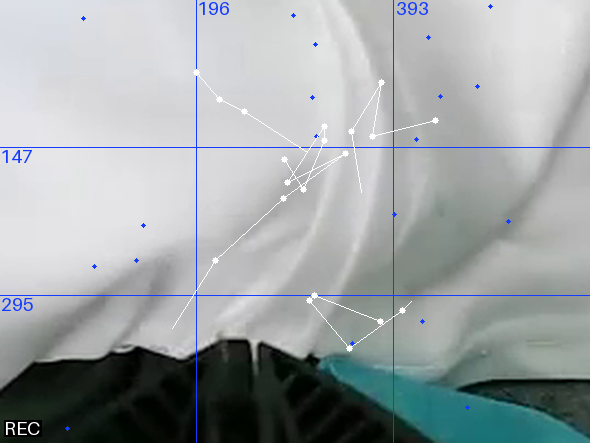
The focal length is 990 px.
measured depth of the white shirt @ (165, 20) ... 16.0 centimetres
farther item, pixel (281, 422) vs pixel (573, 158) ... Pixel (573, 158)
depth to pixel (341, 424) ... 10.2 centimetres
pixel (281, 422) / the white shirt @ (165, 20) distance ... 8.0 centimetres
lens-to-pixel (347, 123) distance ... 15.9 centimetres
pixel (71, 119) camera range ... 16.0 centimetres
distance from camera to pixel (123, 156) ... 15.9 centimetres
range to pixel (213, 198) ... 15.8 centimetres
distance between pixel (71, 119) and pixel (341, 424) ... 8.0 centimetres
